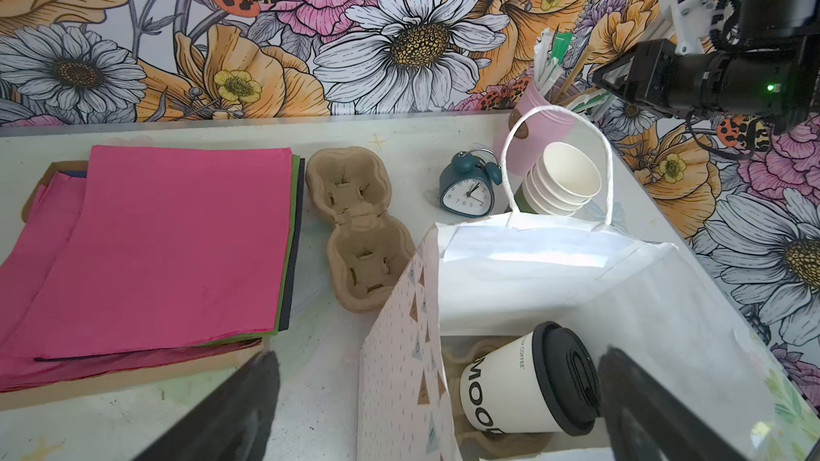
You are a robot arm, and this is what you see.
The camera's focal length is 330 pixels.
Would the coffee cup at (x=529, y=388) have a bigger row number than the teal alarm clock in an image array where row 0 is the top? Yes
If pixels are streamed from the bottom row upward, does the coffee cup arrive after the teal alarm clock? No
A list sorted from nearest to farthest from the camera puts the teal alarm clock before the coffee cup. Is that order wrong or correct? Wrong
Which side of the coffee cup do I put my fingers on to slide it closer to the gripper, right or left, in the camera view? Right
